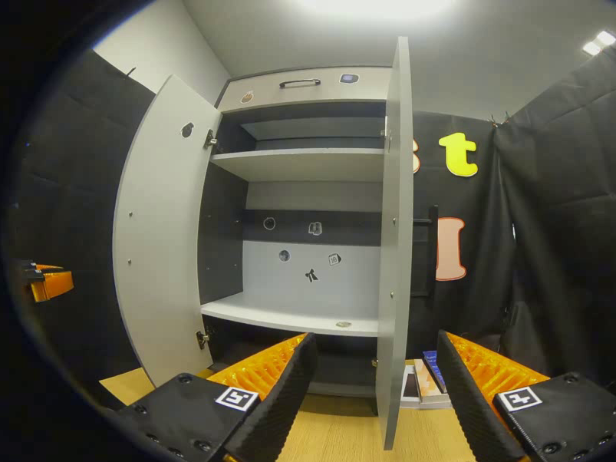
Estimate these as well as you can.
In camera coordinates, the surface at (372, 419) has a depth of forty-six centimetres.
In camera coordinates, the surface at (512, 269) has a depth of seventy-eight centimetres.
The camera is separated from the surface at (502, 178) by eighty-six centimetres.
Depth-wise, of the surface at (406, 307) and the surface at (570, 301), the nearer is the surface at (406, 307).
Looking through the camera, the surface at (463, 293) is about ninety centimetres away.
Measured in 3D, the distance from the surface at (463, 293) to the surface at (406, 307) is ninety-one centimetres.
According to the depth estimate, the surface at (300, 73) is fifty-eight centimetres from the camera.
